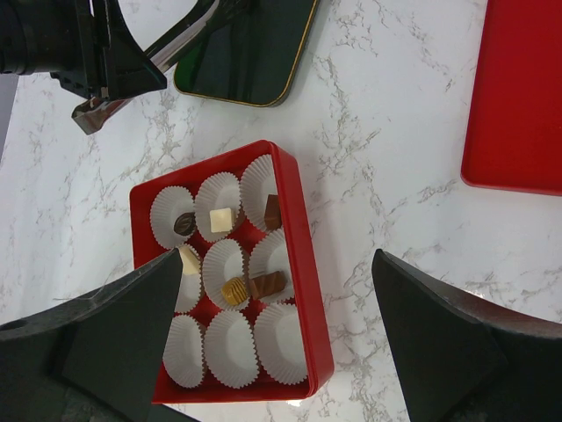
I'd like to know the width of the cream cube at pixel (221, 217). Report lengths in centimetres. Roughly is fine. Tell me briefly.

About 3 centimeters.

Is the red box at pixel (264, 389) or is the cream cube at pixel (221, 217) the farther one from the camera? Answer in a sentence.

The cream cube is the farther one.

